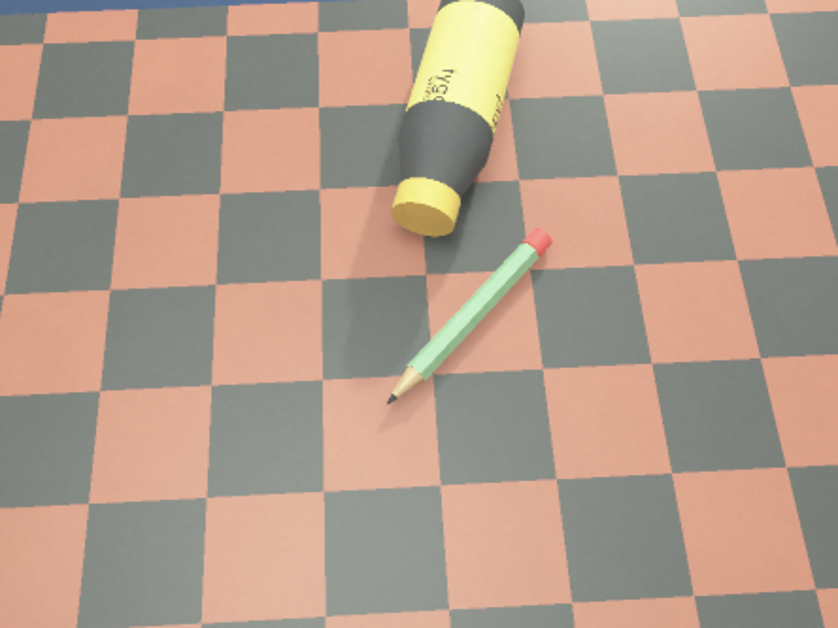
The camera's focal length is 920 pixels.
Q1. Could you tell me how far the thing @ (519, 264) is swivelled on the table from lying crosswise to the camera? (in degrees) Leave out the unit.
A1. 49

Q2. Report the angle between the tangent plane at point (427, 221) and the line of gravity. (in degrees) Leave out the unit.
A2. 0

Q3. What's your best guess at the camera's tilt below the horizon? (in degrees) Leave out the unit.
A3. 67

